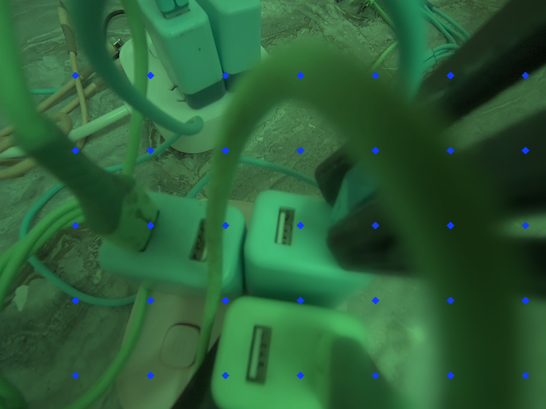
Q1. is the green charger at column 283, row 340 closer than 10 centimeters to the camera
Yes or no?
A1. yes

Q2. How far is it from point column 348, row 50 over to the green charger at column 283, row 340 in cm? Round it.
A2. 27 centimeters

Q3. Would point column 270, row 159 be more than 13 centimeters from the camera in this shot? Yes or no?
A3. yes

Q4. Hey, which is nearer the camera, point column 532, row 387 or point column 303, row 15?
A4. point column 532, row 387

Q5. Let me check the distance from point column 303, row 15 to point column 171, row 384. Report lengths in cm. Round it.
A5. 32 centimeters

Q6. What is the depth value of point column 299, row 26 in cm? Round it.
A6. 25 centimeters

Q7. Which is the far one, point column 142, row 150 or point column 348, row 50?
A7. point column 348, row 50

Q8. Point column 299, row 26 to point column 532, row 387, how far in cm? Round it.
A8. 33 centimeters

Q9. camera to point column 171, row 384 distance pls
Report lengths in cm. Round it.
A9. 9 centimeters

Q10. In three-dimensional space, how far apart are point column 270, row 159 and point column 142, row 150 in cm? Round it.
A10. 9 centimeters

